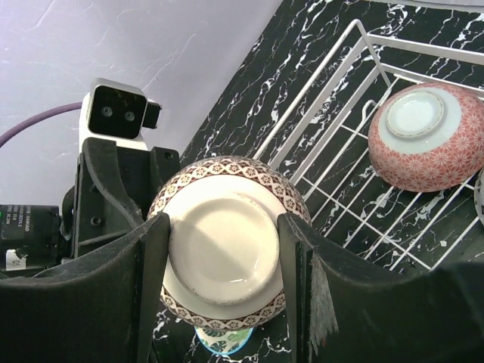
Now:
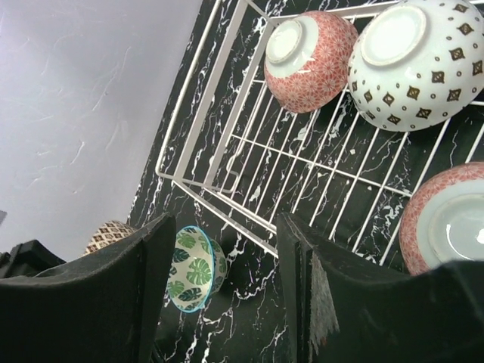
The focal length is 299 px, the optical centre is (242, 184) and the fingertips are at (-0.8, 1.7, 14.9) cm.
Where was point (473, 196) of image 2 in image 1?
out of view
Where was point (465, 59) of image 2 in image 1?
out of view
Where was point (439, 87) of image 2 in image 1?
out of view
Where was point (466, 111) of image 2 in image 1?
out of view
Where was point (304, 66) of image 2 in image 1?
[432, 151]
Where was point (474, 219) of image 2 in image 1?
out of view
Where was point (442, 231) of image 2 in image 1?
out of view
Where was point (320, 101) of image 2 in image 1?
[430, 187]
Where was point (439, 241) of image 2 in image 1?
out of view
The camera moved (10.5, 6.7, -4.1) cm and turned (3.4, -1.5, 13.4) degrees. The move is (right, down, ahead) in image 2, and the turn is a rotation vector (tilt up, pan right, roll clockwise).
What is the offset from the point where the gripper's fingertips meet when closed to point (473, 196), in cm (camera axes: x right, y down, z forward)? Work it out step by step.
Same point in image 1: out of view, so can't triangulate
Depth ≈ 17.4 cm
Right of the camera ≈ 13.6 cm
Down from the camera ≈ 0.7 cm
Offset = (right, down, depth) - fingertips = (13.6, 0.7, 17.4) - (-0.8, 1.7, 14.9) = (14.4, -1.0, 2.5) cm
Between the fingers? no
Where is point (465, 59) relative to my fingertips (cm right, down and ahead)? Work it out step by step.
Same point in image 1: out of view, so can't triangulate
Depth ≈ 21.1 cm
Right of the camera ≈ 16.0 cm
Down from the camera ≈ -9.0 cm
Offset = (right, down, depth) - fingertips = (16.0, -9.0, 21.1) - (-0.8, 1.7, 14.9) = (16.8, -10.7, 6.2) cm
Between the fingers? no
